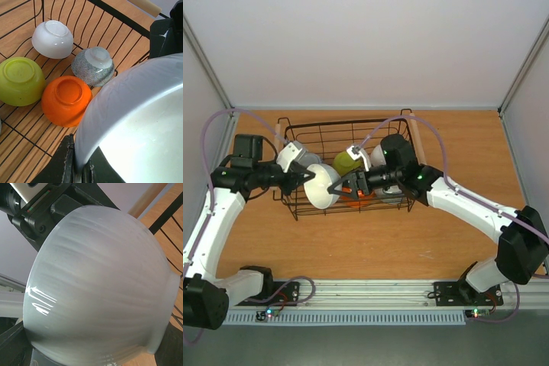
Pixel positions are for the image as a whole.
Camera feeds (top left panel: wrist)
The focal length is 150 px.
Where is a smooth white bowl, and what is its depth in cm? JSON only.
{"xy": [53, 38], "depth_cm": 35.3}
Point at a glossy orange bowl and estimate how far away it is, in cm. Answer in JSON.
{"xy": [66, 100], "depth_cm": 28.4}
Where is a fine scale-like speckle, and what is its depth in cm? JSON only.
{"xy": [93, 67], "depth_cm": 34.1}
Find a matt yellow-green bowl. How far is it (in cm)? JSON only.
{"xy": [18, 80], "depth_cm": 28.9}
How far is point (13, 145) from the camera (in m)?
0.298
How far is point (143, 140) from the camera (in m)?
0.134
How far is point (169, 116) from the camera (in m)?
0.123
